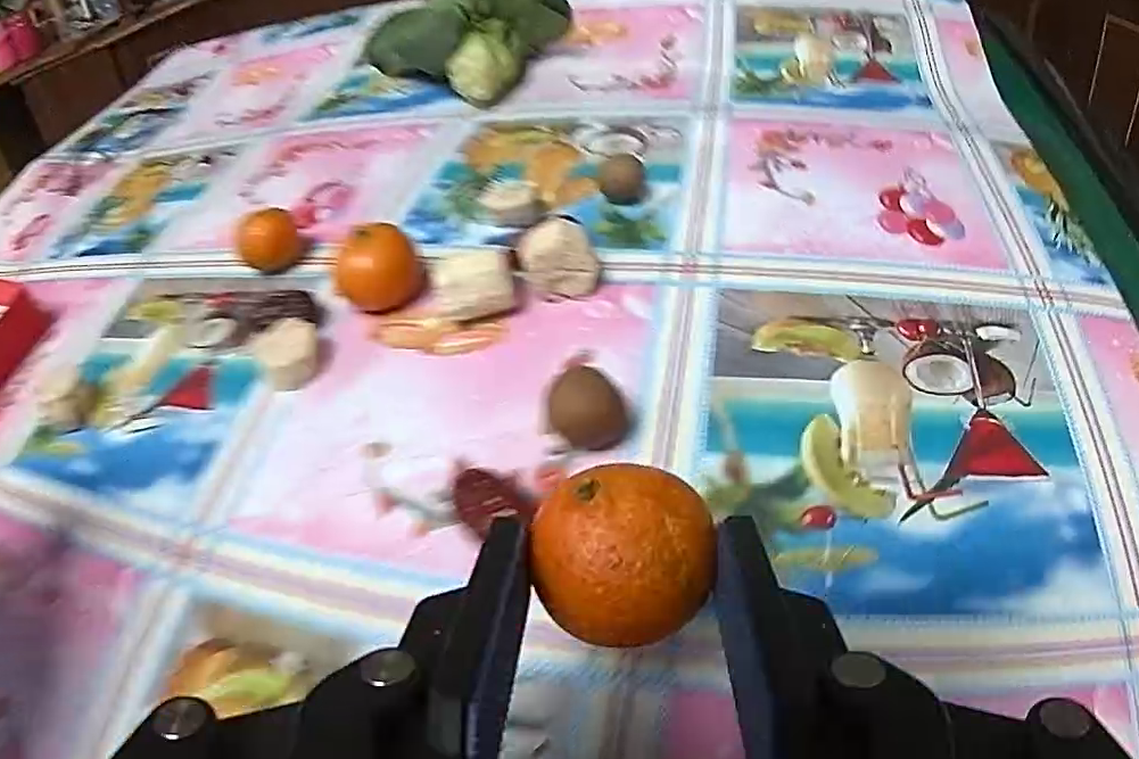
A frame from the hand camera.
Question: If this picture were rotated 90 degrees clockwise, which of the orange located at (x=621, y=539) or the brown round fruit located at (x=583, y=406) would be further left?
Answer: the orange

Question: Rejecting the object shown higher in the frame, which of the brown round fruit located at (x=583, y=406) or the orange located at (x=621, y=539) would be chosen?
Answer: the orange

